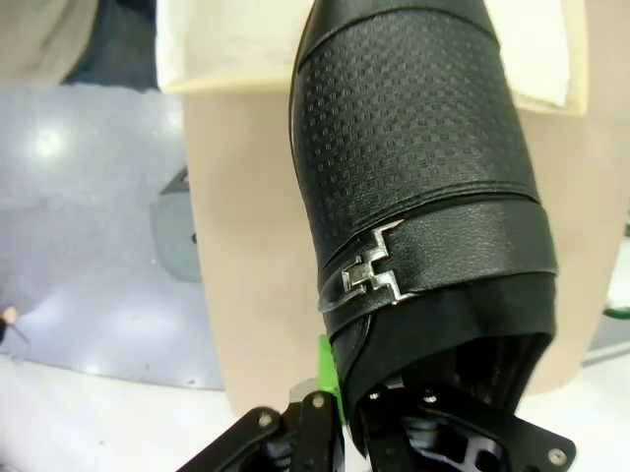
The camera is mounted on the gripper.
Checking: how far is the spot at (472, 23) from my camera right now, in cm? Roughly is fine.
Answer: It's roughly 11 cm from the lens.
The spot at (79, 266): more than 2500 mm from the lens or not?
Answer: No.
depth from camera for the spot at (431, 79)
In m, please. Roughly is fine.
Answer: It's roughly 0.10 m from the lens.
